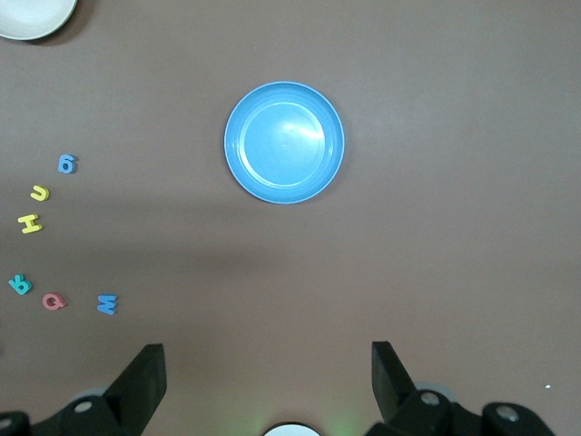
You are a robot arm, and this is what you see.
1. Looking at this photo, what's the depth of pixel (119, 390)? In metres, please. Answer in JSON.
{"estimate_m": 0.114}
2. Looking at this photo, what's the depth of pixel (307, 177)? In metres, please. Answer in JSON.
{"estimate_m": 0.604}
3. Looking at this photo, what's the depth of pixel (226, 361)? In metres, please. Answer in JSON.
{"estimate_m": 0.676}
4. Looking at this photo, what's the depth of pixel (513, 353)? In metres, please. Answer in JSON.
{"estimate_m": 0.668}
